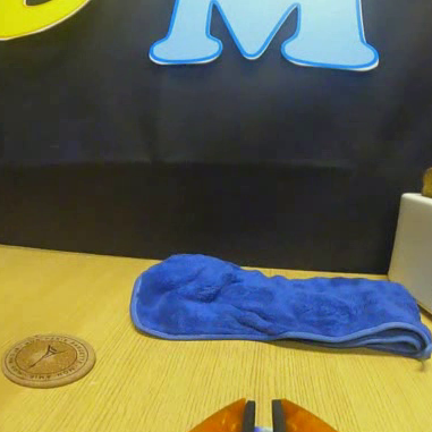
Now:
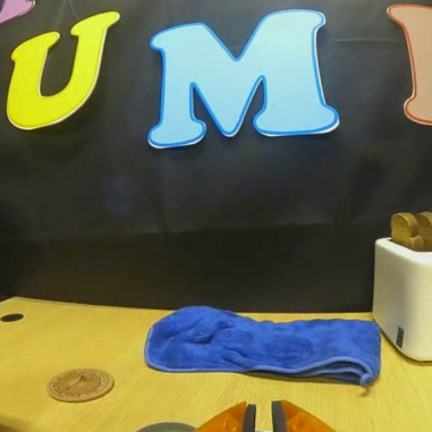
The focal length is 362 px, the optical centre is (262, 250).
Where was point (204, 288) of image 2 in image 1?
[195, 234]
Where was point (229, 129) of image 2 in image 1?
[251, 52]
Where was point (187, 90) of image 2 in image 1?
[206, 6]
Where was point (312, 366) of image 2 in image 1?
[360, 334]
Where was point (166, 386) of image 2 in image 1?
[166, 357]
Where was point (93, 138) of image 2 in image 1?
[80, 52]
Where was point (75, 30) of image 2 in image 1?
out of view
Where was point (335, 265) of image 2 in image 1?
[351, 219]
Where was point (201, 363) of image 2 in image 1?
[209, 328]
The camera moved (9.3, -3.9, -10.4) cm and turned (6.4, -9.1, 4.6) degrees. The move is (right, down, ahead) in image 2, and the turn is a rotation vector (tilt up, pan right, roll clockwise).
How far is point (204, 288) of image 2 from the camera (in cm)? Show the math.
Same point in image 1: (195, 234)
Lens distortion: too large to triangulate
Depth ≈ 67.4 cm
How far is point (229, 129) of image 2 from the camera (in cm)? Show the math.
Same point in image 1: (251, 52)
Lens distortion: too large to triangulate
Depth ≈ 60.6 cm
